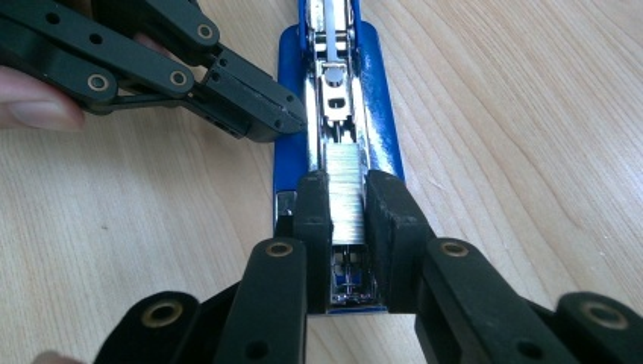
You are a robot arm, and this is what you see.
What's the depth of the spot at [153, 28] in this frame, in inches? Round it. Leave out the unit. 4
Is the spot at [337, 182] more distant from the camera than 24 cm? no
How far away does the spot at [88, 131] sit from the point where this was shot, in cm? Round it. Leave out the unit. 16
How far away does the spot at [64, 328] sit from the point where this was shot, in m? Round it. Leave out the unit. 0.14
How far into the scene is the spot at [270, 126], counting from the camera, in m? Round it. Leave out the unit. 0.12
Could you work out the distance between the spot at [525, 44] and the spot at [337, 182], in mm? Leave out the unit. 139
